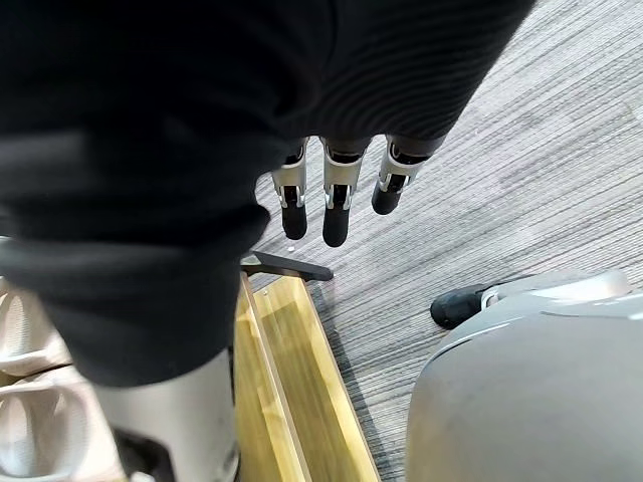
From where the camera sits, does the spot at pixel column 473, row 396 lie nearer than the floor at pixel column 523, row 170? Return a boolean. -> true
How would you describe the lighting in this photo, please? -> Bright, with dark foreground areas
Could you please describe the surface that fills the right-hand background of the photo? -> It is a light grey surface with darker streaky lines, which looks like a carpet or floor.
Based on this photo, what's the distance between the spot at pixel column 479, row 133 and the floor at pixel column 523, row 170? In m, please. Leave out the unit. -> 0.099
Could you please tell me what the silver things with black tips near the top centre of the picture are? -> Robotic fingers
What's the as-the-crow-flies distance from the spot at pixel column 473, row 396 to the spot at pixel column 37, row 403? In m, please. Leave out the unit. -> 0.322
